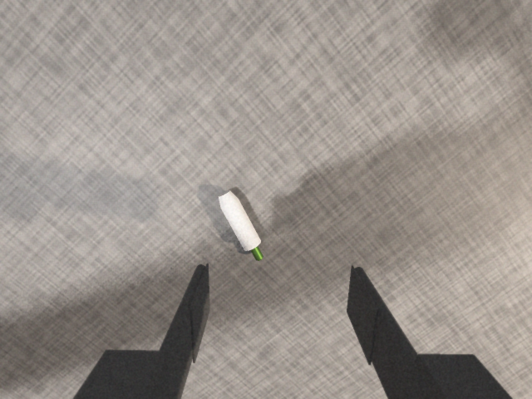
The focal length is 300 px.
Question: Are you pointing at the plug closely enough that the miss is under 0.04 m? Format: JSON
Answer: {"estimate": true}

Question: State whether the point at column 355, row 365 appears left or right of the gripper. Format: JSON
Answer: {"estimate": "right"}

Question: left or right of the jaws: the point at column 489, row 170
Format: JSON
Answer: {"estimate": "right"}

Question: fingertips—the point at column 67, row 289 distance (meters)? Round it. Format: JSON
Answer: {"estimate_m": 0.16}

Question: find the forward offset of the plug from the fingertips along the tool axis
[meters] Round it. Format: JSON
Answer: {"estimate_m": 0.05}

